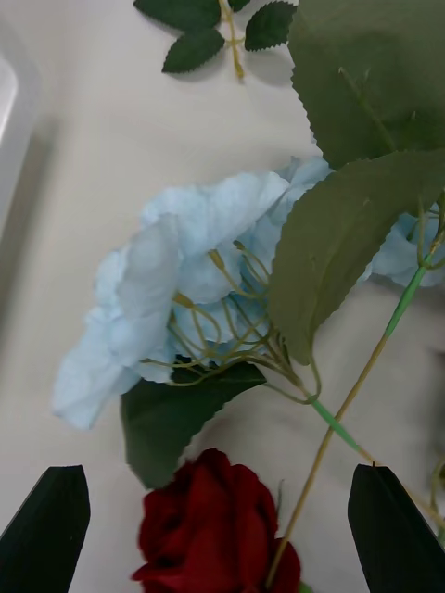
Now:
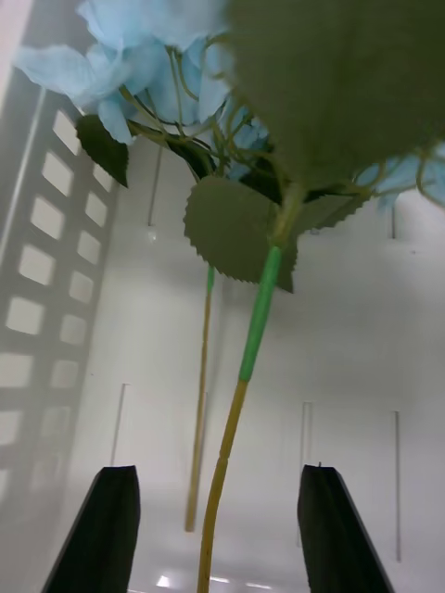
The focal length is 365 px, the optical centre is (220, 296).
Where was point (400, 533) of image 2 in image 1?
out of view
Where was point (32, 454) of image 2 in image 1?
out of view
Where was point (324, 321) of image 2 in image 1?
out of view
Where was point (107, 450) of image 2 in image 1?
out of view
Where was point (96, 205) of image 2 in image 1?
out of view
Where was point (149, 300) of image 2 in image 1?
out of view
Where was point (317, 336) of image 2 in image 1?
out of view
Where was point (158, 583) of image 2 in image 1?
out of view
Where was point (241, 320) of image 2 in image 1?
out of view
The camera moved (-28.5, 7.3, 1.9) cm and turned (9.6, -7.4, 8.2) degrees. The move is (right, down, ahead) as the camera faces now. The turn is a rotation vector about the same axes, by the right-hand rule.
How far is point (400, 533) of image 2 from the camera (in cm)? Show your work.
Same point in image 1: out of view, so can't triangulate
Estimated depth ≈ 18.7 cm
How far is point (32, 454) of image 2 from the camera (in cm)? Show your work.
Same point in image 1: out of view, so can't triangulate
Estimated depth ≈ 17.6 cm
